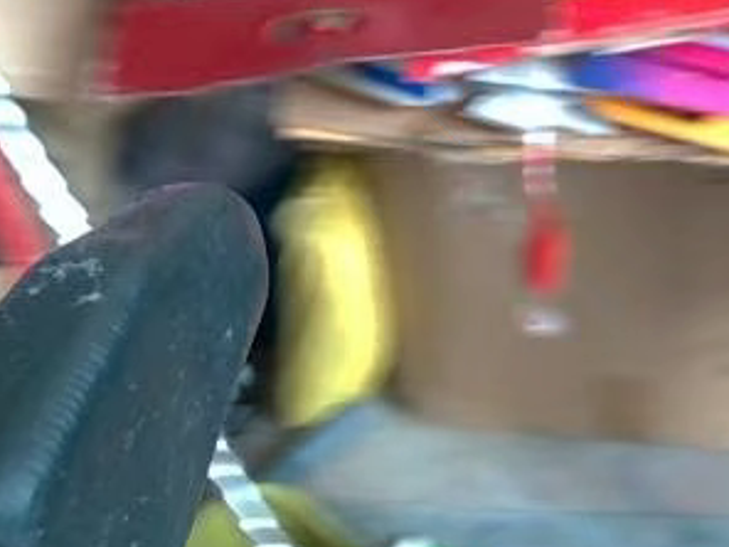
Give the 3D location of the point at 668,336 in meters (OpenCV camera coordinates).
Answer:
(0.274, 0.057, 0.888)

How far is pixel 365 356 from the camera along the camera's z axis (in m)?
1.027

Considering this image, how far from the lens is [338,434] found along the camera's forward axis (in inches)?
42.78

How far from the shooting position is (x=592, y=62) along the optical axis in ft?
1.979

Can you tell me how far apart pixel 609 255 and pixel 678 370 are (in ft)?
0.480

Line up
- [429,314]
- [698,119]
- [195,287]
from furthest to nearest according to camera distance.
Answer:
[429,314] → [698,119] → [195,287]

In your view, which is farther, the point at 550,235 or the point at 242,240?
the point at 550,235

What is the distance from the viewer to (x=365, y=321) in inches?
39.31

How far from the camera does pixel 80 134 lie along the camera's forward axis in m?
0.878

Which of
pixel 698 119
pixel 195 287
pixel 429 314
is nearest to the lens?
pixel 195 287

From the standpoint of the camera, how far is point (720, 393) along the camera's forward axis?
0.915 meters

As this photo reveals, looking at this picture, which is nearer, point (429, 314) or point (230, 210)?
point (230, 210)

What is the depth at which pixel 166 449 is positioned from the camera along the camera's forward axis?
0.080m

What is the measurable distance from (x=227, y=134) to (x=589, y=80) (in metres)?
0.469

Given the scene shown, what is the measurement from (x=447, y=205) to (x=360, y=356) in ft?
0.742

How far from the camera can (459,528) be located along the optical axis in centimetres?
97.4

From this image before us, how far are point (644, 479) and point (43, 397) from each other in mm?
963

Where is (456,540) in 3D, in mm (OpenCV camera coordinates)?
(89, 249, 964)

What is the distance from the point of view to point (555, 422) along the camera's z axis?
1002 millimetres

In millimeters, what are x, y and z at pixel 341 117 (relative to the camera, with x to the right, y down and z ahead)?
(-15, -106, 681)

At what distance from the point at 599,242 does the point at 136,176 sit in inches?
17.56

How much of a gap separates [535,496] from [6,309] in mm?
946
